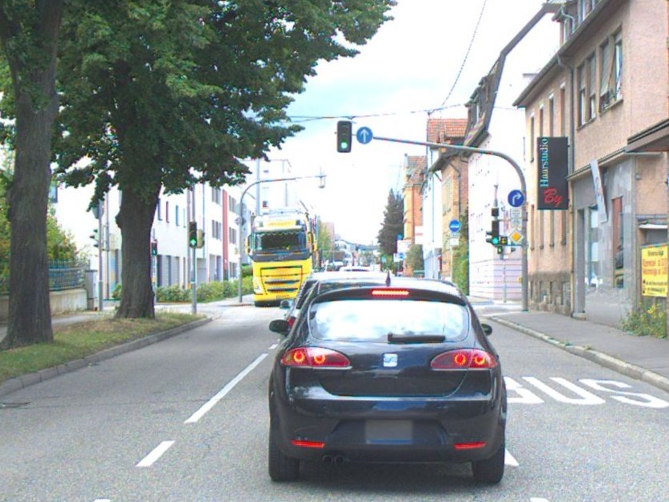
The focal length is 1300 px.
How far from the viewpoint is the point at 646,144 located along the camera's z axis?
24.1 m

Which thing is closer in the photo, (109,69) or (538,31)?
(109,69)

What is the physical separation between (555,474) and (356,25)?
85.3ft

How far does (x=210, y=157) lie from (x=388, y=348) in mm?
25510

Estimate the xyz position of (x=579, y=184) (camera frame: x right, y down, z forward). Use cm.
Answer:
(690, -179, 3629)

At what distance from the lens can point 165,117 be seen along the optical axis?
32150 millimetres

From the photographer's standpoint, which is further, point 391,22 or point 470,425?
point 391,22

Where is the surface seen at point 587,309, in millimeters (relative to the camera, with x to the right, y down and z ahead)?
(7120, 1579, 36134)

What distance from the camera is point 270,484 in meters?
9.43

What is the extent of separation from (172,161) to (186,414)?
18.0 meters

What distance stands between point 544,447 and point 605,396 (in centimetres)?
515

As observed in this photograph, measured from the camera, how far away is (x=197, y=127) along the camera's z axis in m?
32.9

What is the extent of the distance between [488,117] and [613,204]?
28954 millimetres

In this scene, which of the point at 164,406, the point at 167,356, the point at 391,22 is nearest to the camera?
the point at 164,406

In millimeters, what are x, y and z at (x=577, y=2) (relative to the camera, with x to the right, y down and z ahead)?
(7883, -7690, 41813)

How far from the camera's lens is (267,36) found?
118ft

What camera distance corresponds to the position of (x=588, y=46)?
34.6m

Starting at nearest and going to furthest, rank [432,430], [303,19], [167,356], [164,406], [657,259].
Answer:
[432,430], [164,406], [167,356], [657,259], [303,19]

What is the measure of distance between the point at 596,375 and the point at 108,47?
15.8 metres

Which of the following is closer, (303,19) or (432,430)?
(432,430)

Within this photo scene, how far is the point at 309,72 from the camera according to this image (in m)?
37.6

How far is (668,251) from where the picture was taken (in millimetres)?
26481

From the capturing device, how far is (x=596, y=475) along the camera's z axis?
9.98 meters
